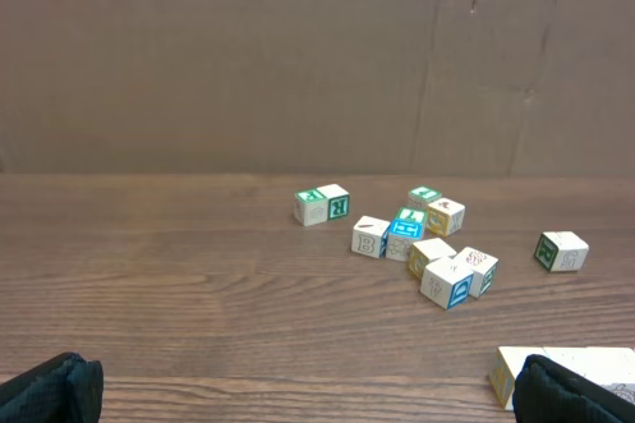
The span of the letter cube near (x=449, y=275) from edge to edge is 1.7 inches.
